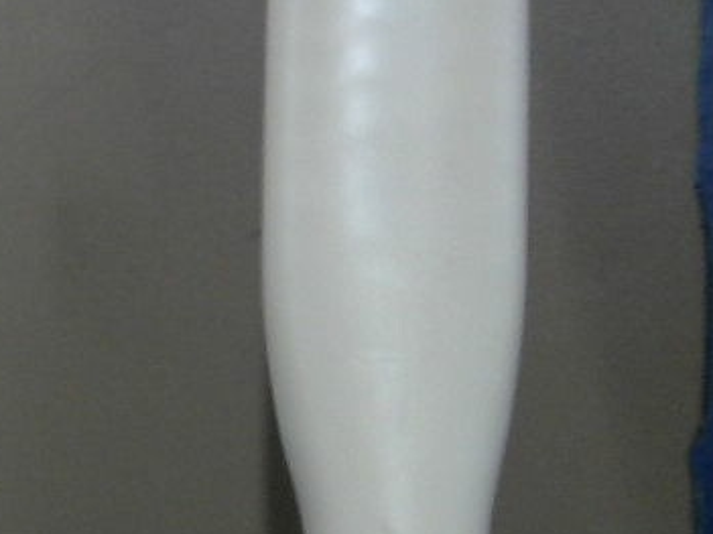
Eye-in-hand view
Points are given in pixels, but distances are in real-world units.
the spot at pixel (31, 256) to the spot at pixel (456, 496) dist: 16.9 centimeters.
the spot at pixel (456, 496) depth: 12.8 centimeters.
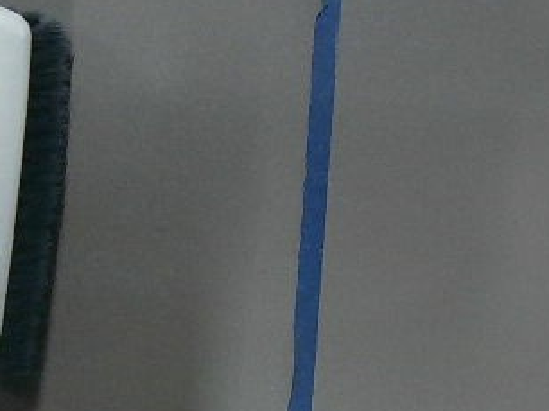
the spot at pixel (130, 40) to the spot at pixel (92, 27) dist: 1.6 centimeters.
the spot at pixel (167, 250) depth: 34.6 centimeters.
